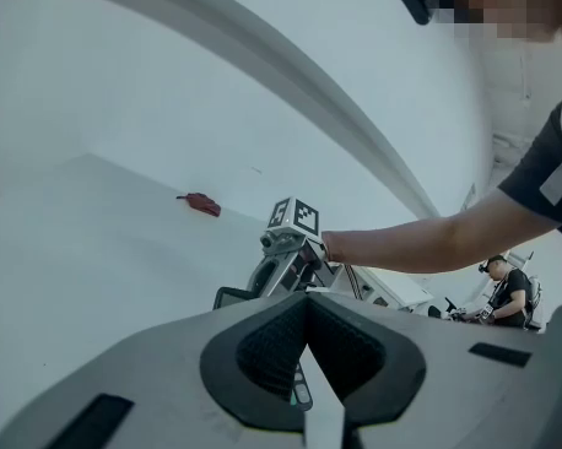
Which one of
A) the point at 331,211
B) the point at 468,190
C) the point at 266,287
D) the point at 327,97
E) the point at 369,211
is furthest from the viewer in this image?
the point at 468,190

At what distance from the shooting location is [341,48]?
1.650 ft

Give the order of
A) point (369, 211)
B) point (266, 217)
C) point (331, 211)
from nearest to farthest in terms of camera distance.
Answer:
point (266, 217) → point (331, 211) → point (369, 211)

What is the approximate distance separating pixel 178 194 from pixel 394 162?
1218 millimetres

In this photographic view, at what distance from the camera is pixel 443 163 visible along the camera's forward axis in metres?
1.110

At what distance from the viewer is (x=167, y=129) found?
1.993 ft

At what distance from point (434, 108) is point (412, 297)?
48.85 inches

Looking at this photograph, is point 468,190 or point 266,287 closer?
point 266,287

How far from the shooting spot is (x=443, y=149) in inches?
40.51

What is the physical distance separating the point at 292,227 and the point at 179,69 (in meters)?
0.720

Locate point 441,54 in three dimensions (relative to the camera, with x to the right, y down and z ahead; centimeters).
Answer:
(98.8, -105.3, 61.9)

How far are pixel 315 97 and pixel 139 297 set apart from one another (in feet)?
3.043

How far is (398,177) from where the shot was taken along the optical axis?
45.98 inches

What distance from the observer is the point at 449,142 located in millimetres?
1030

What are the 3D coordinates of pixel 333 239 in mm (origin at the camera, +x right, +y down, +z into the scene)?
(98, 30, 340)

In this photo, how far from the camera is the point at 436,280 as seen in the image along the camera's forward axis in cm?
222.8

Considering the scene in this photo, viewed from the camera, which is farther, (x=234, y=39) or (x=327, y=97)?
(x=327, y=97)

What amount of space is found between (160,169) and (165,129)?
0.542 feet

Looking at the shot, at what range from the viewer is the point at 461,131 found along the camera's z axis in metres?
1.041

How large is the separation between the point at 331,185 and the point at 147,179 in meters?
0.903

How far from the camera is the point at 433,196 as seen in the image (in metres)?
1.257

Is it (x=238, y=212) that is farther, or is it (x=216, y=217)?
(x=238, y=212)

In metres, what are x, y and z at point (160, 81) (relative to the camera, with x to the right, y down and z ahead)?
(-0.456, -0.503, 0.502)
